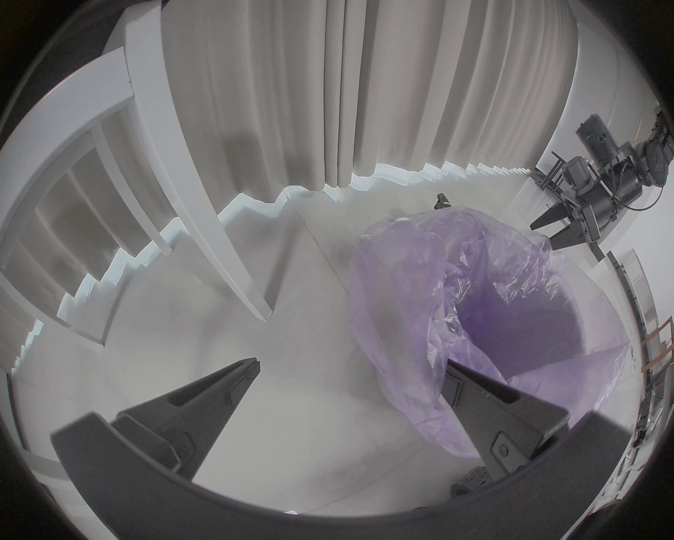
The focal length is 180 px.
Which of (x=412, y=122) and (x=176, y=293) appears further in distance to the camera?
(x=412, y=122)

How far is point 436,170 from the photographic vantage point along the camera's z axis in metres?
0.763

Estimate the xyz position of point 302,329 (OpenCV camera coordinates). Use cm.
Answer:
(-6.7, 10.9, 32.5)

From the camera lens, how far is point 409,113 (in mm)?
490

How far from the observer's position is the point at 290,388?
0.870 ft

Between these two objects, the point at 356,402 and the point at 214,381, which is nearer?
the point at 214,381

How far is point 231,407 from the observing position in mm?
65

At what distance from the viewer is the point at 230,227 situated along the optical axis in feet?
1.536

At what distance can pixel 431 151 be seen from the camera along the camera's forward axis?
0.673 metres

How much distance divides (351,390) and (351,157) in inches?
22.83

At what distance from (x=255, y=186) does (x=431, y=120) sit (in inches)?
25.65

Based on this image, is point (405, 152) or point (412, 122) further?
point (405, 152)

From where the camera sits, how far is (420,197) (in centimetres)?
61.6

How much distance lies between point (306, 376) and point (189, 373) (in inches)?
9.02

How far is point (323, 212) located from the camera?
520 mm

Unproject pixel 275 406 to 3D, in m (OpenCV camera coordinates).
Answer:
(-0.103, 0.221, 0.246)

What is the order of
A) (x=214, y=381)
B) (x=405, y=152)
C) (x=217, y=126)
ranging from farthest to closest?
(x=405, y=152)
(x=217, y=126)
(x=214, y=381)

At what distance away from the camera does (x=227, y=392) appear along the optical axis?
0.063 metres

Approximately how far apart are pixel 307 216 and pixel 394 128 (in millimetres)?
468

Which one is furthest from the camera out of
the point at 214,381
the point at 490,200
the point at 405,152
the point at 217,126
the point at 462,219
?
the point at 490,200

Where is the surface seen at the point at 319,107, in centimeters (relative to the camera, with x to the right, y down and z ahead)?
(-4.4, -38.6, 33.6)

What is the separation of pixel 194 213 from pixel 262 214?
41.2cm

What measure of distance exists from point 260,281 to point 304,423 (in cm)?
28.9
